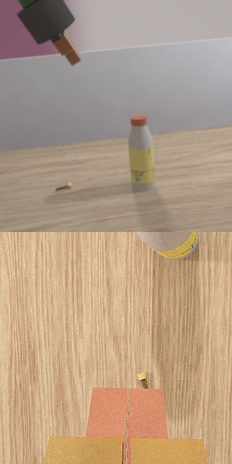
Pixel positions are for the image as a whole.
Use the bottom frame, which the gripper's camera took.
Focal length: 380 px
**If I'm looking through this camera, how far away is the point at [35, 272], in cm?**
42.7 centimetres

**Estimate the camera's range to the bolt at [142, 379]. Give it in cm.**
40.6 centimetres

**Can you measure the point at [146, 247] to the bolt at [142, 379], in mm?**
139 millimetres

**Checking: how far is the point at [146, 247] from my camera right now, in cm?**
39.2 centimetres

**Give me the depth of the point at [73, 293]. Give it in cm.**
41.9 centimetres

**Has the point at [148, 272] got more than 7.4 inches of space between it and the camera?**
yes

